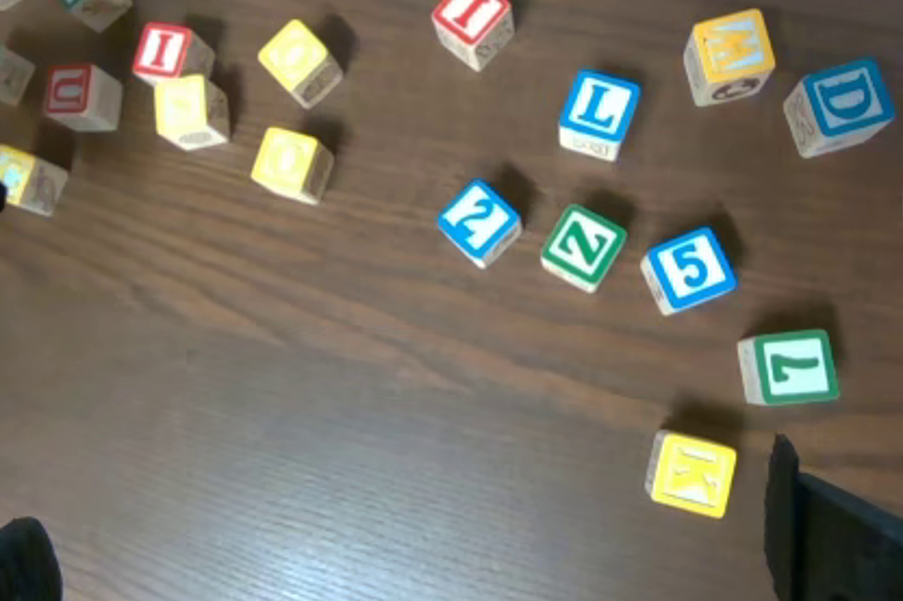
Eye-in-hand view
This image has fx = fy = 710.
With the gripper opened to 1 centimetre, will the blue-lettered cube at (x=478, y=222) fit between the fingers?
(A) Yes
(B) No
B

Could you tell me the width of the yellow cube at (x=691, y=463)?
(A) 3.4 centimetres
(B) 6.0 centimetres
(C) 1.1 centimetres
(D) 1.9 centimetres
A

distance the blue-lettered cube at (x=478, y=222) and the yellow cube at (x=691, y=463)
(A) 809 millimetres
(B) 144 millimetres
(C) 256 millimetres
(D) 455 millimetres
B

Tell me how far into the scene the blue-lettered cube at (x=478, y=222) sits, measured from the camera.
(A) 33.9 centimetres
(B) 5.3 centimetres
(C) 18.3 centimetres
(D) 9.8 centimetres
A

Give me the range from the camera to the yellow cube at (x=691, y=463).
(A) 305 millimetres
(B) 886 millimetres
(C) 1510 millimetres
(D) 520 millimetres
A

